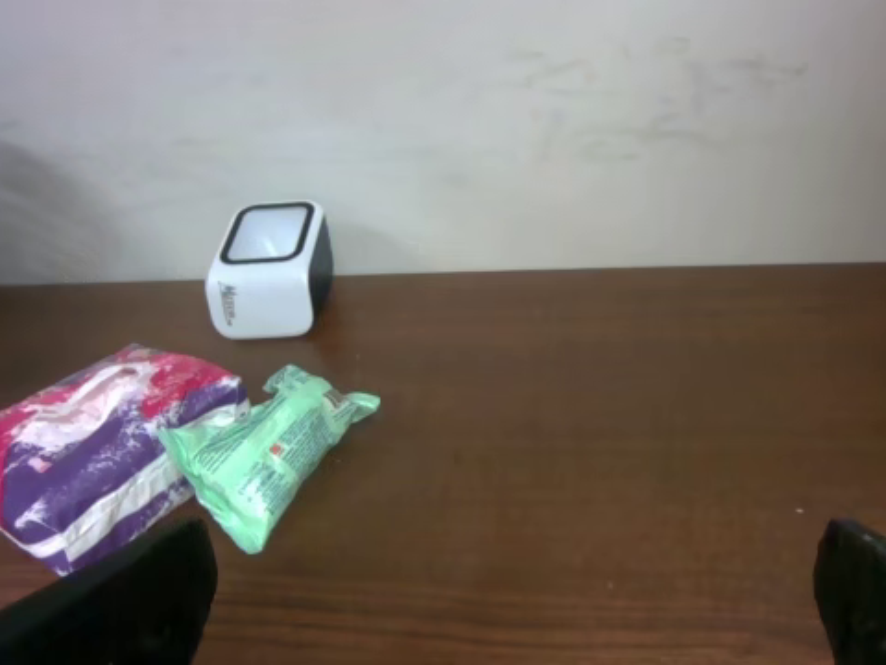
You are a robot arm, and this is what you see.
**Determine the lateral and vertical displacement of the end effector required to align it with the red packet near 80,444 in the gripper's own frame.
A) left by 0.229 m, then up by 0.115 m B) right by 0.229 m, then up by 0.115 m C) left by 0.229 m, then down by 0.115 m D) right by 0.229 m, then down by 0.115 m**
C) left by 0.229 m, then down by 0.115 m

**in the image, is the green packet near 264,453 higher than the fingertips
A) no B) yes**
B) yes

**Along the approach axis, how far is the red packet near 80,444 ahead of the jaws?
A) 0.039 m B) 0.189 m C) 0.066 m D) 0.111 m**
B) 0.189 m

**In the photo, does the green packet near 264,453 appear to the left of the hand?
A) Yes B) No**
A) Yes

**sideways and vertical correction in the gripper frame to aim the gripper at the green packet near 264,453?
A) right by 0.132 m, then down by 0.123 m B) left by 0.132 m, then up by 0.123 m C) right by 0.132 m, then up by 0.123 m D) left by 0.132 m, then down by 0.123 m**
D) left by 0.132 m, then down by 0.123 m

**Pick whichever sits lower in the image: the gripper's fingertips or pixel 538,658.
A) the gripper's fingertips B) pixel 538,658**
B) pixel 538,658

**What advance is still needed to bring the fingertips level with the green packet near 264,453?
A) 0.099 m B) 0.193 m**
B) 0.193 m

